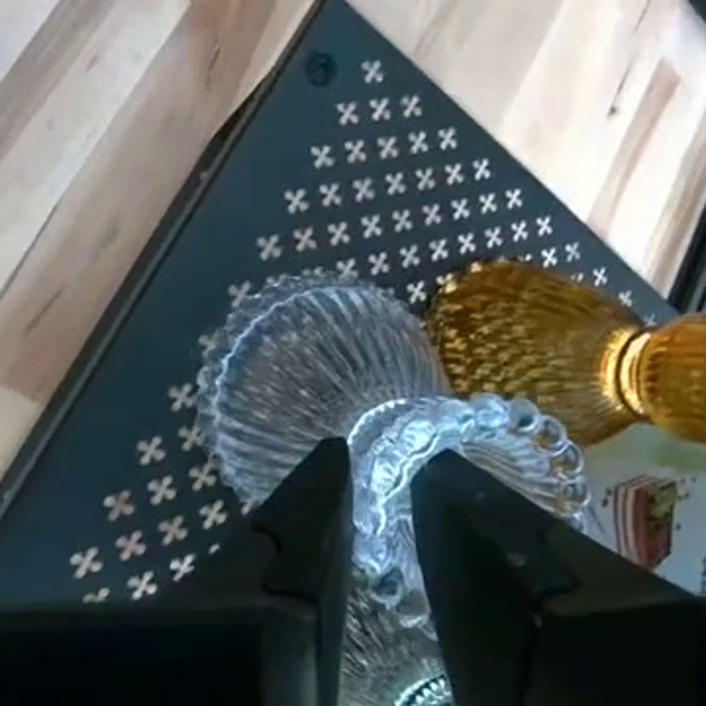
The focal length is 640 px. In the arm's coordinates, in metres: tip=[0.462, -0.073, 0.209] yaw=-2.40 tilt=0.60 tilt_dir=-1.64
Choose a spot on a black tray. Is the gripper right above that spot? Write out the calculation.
Black tray: pixel (151, 459)
Going straight down, the gripper lands at: (153, 409)
Error right in the picture ≈ -0.026 m
Error up in the picture ≈ -0.006 m
Picture right, in the arm's axes = (cos(yaw), sin(yaw)) = (cos(-2.40), sin(-2.40)) = (-0.737, -0.675)
Picture up, in the arm's axes = (-sin(yaw), cos(yaw)) = (0.675, -0.737)
Move = error right * picture right + error up * picture up = -0.026 * (-0.737, -0.675) + (-0.006) * (0.675, -0.737) = (0.015, 0.022) m
Target = tip + move = (0.462, -0.073) + (0.015, 0.022) = (0.477, -0.051) m
Length of the move = sqrt(0.015^2 + 0.022^2) = 0.027 m
Lined up (within 0.02 m)? 0.027 >= 0.02, so no
